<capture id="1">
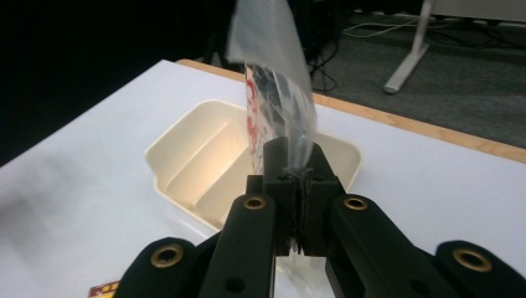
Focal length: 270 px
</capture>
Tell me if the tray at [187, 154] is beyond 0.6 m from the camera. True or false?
false
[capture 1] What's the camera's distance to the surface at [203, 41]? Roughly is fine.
1.6 m
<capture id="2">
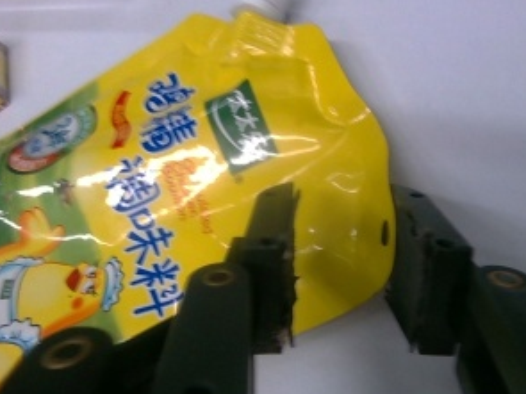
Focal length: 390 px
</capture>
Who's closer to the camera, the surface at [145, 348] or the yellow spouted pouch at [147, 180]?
the surface at [145, 348]
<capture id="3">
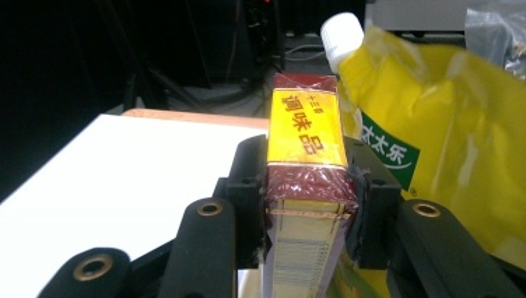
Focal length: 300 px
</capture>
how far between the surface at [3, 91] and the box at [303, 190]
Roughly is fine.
1.2 m
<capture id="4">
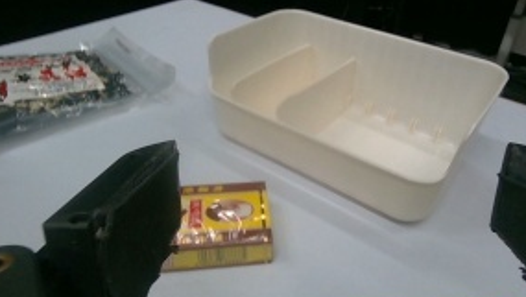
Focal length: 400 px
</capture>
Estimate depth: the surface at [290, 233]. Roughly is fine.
0.3 m
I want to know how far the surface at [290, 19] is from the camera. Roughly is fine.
0.4 m
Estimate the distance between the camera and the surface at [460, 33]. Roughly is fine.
2.0 m
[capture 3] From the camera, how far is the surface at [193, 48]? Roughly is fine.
1.4 m
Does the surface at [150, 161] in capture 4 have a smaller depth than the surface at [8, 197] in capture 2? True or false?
true
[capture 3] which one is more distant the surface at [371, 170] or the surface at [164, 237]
the surface at [164, 237]
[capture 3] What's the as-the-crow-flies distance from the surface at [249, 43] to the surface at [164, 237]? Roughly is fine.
1.3 m
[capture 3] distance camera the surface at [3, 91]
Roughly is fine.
0.9 m
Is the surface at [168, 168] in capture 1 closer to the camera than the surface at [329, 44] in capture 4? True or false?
true
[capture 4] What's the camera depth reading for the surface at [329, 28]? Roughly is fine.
0.4 m
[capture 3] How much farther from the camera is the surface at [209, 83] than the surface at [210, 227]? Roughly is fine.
1.4 m
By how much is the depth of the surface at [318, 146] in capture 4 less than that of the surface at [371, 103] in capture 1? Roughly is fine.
1.0 m
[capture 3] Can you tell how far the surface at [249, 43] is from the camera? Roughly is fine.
1.5 m
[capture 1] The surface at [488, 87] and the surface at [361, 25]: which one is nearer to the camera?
the surface at [488, 87]
